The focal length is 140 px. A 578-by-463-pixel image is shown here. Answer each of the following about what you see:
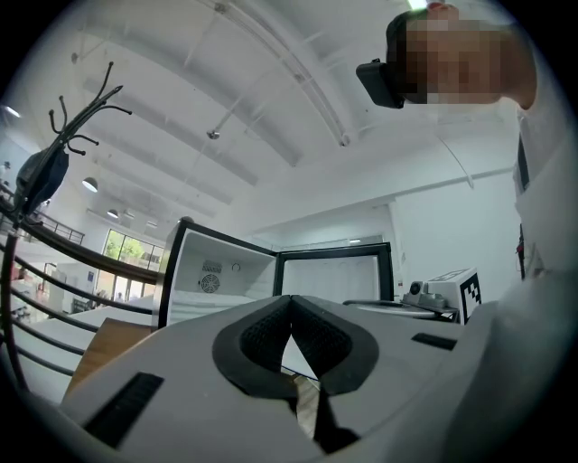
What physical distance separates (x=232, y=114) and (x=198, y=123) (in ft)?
2.741

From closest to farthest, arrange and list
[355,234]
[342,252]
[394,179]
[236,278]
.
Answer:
1. [342,252]
2. [236,278]
3. [394,179]
4. [355,234]

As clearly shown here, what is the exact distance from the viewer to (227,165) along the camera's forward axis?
11.020ft

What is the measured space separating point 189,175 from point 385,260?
474.9cm

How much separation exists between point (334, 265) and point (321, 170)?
2806 millimetres

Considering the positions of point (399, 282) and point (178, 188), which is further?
point (178, 188)

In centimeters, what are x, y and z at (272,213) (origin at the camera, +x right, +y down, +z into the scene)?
(-43.0, -43.2, 336.6)

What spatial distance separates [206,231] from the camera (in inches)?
17.59

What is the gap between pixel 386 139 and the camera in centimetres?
207.5

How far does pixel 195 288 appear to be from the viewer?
0.540 meters

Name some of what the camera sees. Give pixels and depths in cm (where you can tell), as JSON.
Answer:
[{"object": "white fridge", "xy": [221, 276], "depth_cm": 65.7}, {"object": "coat stand", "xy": [54, 164]}]

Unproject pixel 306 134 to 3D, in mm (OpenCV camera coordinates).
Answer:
(369, -2095, 2576)

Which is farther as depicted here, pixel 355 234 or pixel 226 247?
pixel 355 234

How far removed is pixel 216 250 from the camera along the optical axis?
1.824 ft

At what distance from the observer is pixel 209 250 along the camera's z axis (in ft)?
1.849

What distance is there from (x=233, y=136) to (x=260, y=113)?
815mm

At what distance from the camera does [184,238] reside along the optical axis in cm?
38.0

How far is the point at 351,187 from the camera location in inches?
91.90
